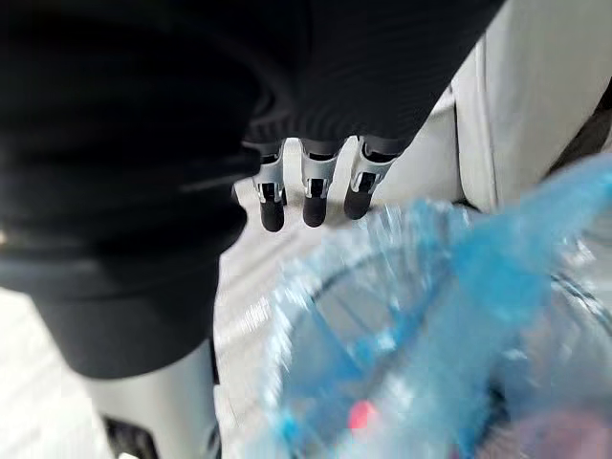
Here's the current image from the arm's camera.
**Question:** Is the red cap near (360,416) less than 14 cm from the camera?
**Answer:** yes

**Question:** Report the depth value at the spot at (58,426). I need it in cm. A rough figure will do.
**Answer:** 58

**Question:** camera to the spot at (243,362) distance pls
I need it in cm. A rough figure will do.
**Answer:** 52

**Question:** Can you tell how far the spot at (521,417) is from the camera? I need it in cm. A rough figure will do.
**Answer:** 8

